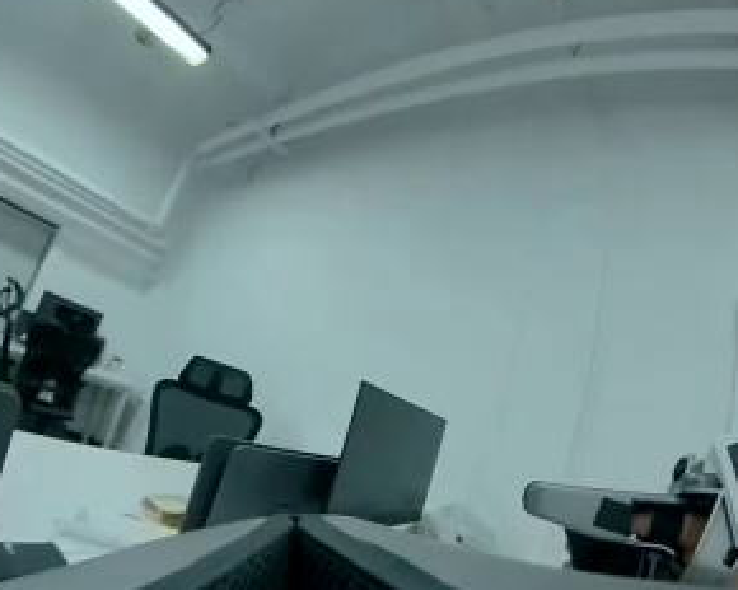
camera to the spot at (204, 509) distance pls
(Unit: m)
Its depth is about 0.64 metres.
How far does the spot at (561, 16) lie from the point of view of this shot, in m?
The spot at (561, 16) sits about 1.90 metres away.
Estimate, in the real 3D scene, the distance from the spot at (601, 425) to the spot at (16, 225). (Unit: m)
About 4.11 metres apart.
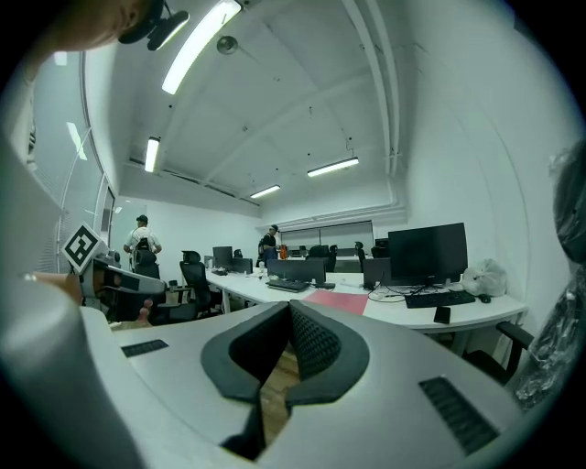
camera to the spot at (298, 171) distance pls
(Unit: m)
Its depth is about 3.88 metres.
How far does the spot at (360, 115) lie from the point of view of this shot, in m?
The spot at (360, 115) sits about 1.97 metres away.
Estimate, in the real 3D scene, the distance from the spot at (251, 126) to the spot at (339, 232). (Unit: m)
About 3.85 metres apart.
